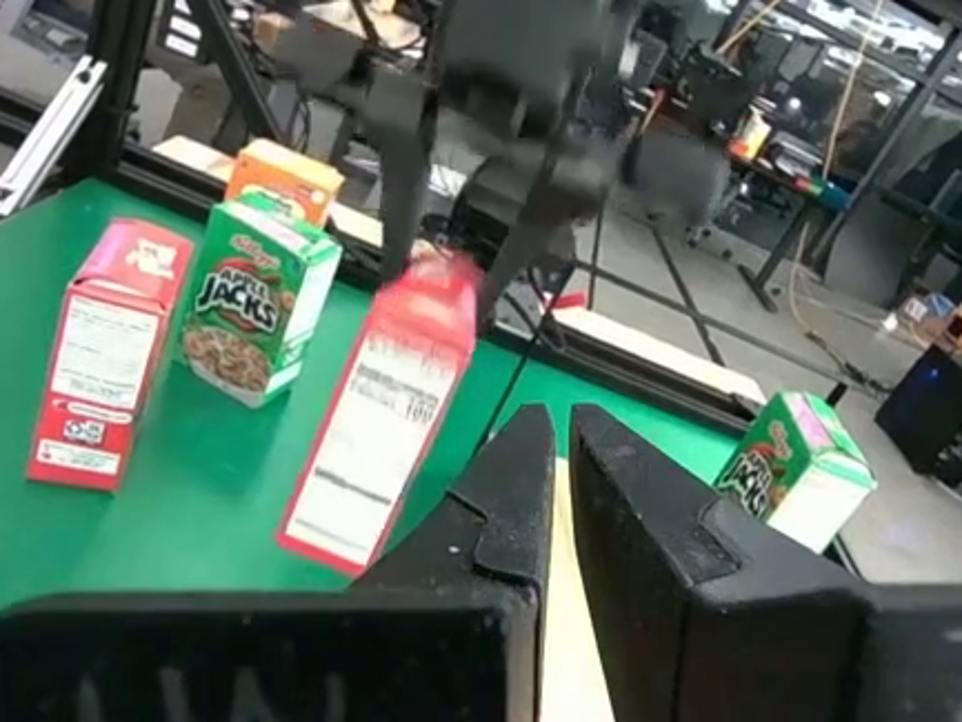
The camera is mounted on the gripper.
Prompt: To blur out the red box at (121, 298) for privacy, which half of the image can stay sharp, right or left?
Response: Right.

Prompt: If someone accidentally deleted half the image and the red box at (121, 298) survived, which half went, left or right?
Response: Right.

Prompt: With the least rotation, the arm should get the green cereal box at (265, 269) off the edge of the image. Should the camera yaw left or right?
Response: Right.

